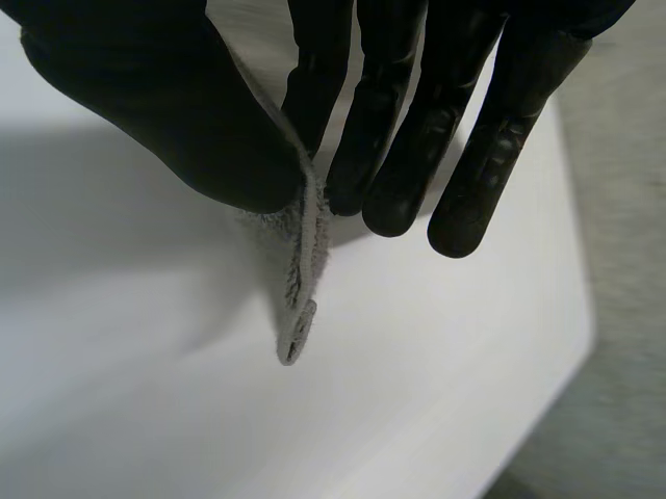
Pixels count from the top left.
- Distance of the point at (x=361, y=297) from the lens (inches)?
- 12.3 inches
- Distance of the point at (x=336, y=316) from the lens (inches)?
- 11.7 inches
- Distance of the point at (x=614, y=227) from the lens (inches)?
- 24.0 inches
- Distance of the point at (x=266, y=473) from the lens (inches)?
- 10.2 inches
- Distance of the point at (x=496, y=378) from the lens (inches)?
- 17.0 inches
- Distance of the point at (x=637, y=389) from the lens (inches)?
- 25.4 inches
